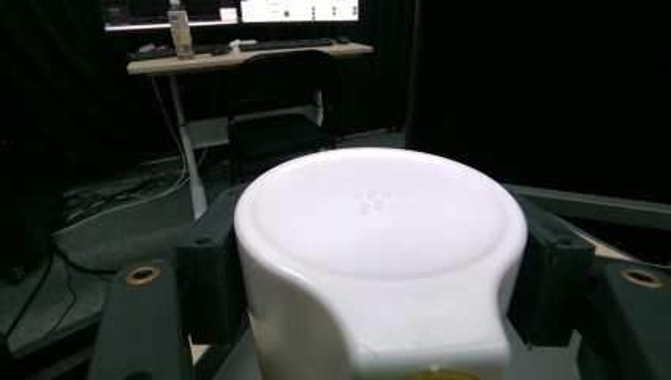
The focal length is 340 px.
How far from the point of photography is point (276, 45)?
68.72 inches

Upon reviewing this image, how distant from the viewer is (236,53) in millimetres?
1625

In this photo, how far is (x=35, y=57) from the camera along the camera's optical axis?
153.0cm

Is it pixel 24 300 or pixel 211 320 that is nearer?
pixel 211 320

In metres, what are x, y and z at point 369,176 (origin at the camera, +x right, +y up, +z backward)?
(0.009, 0.004, -0.091)

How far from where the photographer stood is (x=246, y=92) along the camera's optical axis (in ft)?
4.311

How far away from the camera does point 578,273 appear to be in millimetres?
70

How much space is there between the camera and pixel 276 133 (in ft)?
5.240

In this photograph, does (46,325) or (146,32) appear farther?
(146,32)

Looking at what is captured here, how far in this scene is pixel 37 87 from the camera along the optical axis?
1604 mm

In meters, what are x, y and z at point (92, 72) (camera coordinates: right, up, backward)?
(-1.197, 0.587, -1.684)

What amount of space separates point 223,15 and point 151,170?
102.4 cm

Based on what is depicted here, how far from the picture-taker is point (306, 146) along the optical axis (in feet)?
5.030

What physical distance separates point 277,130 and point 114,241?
906 mm

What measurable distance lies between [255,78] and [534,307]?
1.340 m

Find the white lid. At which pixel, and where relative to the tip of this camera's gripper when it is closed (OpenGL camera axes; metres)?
[380, 238], offset (0.000, -0.002, 0.043)

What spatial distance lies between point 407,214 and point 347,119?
2521 millimetres
